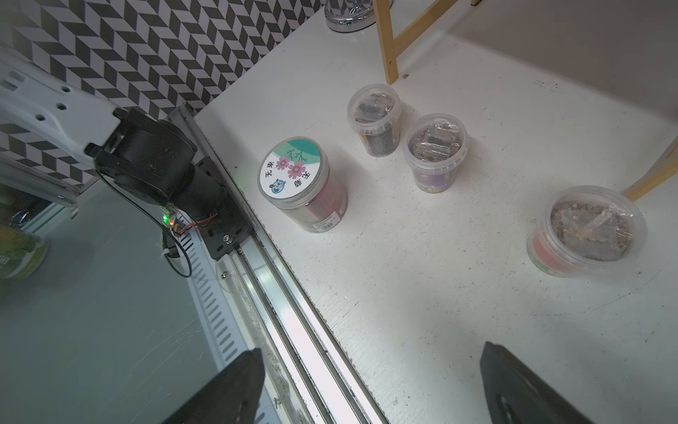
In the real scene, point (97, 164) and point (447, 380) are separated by 394 mm, point to point.
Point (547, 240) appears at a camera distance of 200 mm.
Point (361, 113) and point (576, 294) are 290 mm apart.
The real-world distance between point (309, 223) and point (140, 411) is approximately 287 mm.
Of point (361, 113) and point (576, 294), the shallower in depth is point (576, 294).
